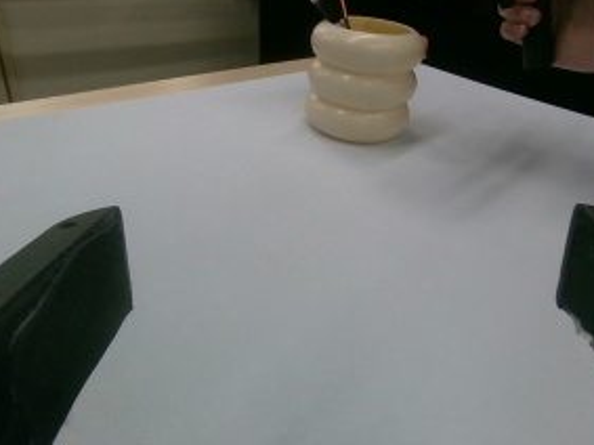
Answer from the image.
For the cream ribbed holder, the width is 9.5 cm.
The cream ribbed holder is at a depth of 39.3 cm.
